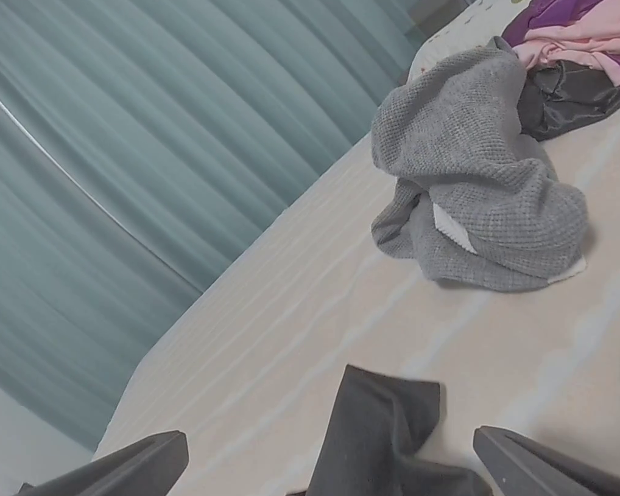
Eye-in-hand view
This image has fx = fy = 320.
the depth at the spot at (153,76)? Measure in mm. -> 1193 mm.
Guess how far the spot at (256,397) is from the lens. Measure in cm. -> 30.6 cm.
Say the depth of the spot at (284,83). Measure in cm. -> 127.4 cm.
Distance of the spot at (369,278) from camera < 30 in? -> Yes.
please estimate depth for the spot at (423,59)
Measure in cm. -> 88.9 cm.
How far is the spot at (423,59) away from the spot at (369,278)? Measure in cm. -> 90.0 cm.
